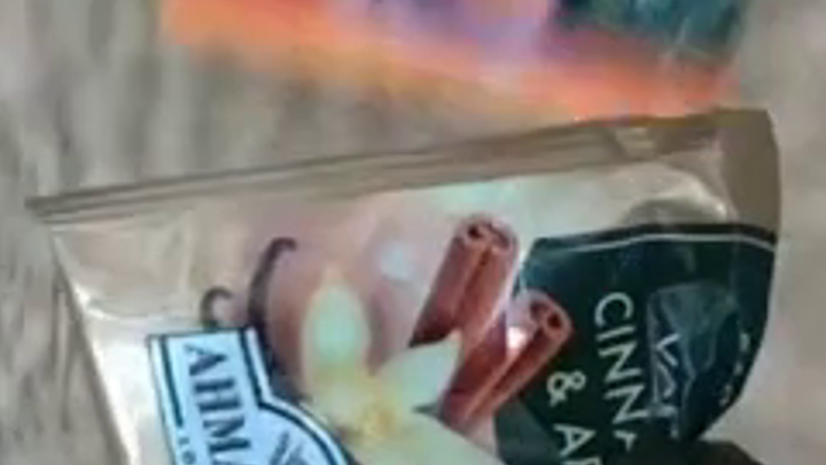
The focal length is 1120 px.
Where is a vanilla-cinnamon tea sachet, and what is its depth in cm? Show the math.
Location: (404, 332)
Endpoints: (123, 463), (743, 378)
Size in pixels = √((743 − 123)² + (463 − 378)²) = 626 px
Real size ≈ 6.5 cm
Depth = focal length × real size ÷ size in pixels = 1120 × 6.5 ÷ 626 = 11.6 cm
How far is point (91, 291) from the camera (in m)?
0.114
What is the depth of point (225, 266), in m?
0.111
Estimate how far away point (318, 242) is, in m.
0.109
